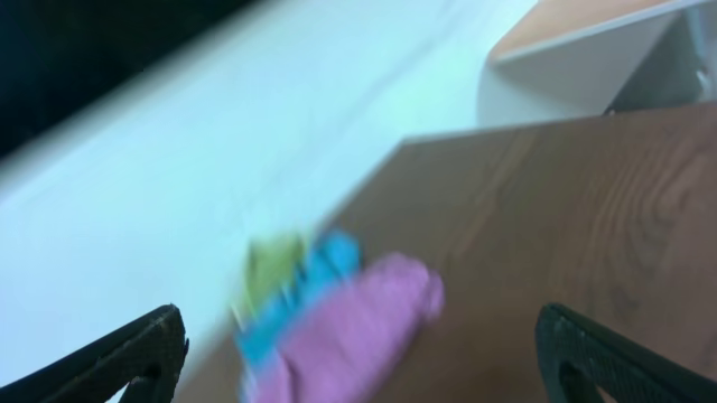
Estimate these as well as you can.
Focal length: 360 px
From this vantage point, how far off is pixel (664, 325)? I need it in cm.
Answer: 25.0 cm
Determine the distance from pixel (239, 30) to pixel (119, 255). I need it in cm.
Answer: 41.3 cm
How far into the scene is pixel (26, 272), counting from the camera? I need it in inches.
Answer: 19.8 in
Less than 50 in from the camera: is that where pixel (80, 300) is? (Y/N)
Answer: Y
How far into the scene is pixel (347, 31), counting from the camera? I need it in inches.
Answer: 27.7 in
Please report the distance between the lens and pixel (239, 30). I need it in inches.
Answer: 24.1 in
